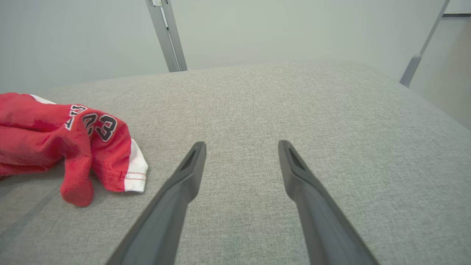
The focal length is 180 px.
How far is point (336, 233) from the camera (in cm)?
5.8
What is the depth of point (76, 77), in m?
0.711
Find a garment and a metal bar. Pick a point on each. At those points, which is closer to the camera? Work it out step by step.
Garment: pixel (89, 138), depth ≈ 16.0 cm
Metal bar: pixel (148, 247), depth ≈ 5.5 cm
Comparison: 5.5 < 16.0
Closer: metal bar
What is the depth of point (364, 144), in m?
0.202
